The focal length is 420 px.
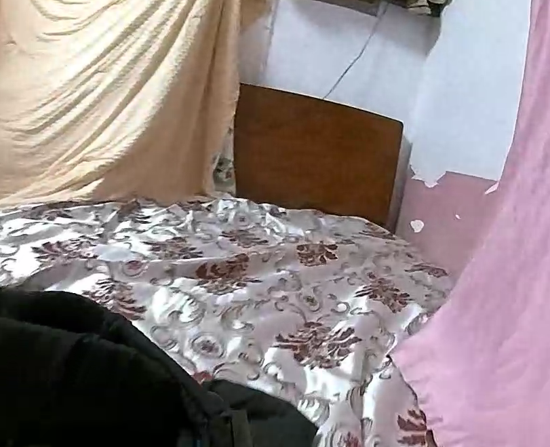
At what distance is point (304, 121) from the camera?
69.10 inches

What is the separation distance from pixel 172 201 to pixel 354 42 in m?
1.08

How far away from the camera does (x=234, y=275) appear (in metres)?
0.94

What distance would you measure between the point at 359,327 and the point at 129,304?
0.44 m

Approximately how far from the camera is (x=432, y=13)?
162.3 centimetres

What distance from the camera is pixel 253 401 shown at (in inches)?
6.26

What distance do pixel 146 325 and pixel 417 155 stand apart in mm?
1457

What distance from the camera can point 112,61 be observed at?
1.40 metres

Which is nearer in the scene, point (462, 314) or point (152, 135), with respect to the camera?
point (462, 314)

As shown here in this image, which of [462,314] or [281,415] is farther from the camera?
[462,314]

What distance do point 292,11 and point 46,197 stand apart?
1319 millimetres

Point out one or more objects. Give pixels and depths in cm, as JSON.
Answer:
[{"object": "bedspread", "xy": [270, 294], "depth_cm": 89.3}]

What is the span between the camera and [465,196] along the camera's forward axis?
1.29 metres

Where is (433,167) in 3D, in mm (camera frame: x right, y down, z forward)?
(635, -249, 1596)

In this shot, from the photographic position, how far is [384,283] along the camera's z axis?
1066 mm

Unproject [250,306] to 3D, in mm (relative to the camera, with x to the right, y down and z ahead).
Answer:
(-48, 165, 824)

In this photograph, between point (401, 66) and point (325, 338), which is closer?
point (325, 338)

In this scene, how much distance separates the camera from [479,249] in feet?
2.62
